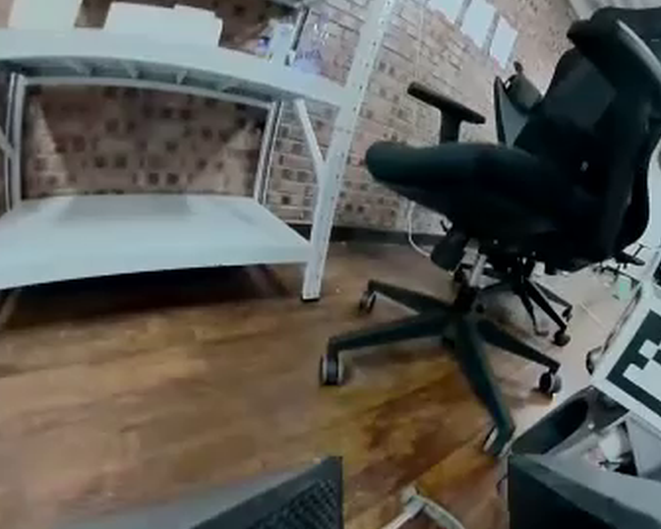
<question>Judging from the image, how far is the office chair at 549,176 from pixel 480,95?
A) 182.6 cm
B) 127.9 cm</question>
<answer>A) 182.6 cm</answer>
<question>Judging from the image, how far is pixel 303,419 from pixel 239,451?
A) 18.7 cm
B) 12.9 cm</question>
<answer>B) 12.9 cm</answer>
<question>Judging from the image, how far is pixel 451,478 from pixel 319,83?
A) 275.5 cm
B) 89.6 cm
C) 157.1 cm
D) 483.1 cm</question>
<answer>B) 89.6 cm</answer>
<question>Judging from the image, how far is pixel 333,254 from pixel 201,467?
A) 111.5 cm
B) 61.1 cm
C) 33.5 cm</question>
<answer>A) 111.5 cm</answer>
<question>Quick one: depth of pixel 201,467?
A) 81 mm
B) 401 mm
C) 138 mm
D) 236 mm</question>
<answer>B) 401 mm</answer>
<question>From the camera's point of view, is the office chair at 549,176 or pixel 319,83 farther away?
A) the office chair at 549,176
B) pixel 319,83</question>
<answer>B) pixel 319,83</answer>
